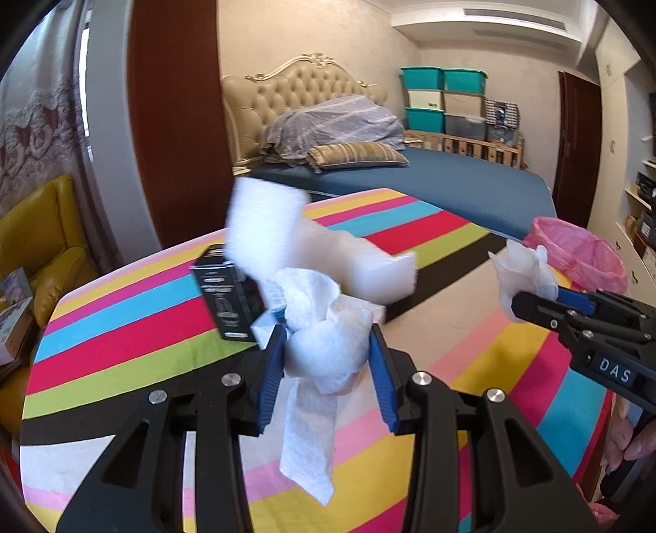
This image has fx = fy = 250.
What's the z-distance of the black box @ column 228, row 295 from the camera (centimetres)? ~18.9 cm
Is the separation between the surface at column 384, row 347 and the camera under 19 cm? Yes
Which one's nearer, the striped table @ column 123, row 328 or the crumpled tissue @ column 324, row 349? The crumpled tissue
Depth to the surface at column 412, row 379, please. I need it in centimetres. ~7.3 cm
